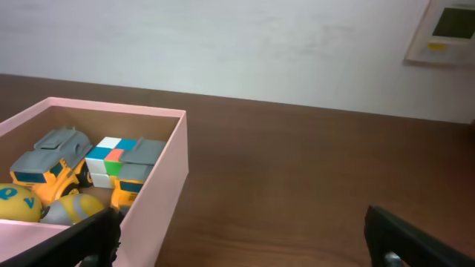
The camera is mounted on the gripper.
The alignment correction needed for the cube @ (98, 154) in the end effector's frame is 17.7 cm to the left and 8.2 cm down.
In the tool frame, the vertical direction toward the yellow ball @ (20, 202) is down.
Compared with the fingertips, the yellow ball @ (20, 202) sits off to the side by 19.7 cm to the left.
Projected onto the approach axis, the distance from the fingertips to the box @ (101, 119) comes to 23.5 cm.
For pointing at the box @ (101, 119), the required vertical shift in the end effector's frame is down.
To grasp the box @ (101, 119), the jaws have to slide left.
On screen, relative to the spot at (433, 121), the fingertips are lower.
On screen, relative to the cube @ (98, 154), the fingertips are lower.
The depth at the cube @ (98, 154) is 30.8 cm.
